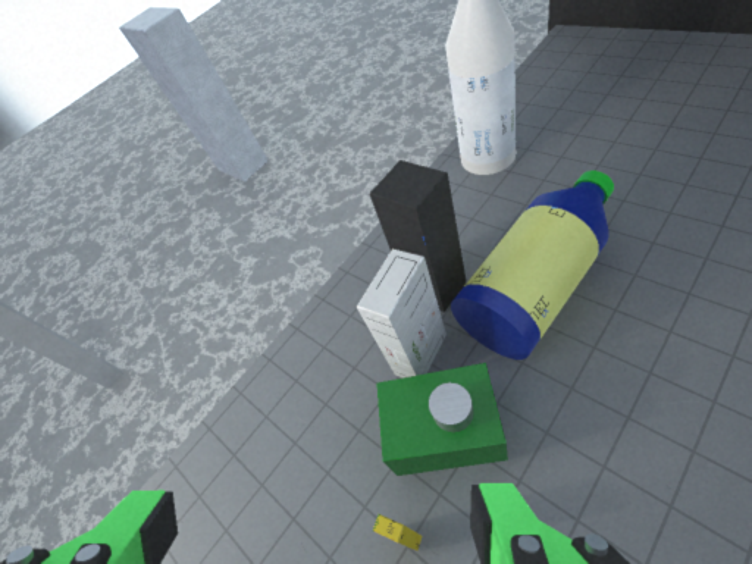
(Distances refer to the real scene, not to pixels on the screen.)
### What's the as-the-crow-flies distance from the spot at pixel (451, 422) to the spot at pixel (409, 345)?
6.1cm

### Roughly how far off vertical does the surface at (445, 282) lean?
0 degrees

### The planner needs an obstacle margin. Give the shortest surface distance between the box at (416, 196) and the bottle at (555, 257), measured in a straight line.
1.9cm

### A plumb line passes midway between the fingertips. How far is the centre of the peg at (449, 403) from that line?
8.2cm

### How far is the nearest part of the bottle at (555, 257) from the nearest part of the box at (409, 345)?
0.9cm

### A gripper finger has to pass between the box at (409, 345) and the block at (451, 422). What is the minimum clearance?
1.0cm

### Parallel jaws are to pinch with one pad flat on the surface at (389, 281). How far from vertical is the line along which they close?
0 degrees

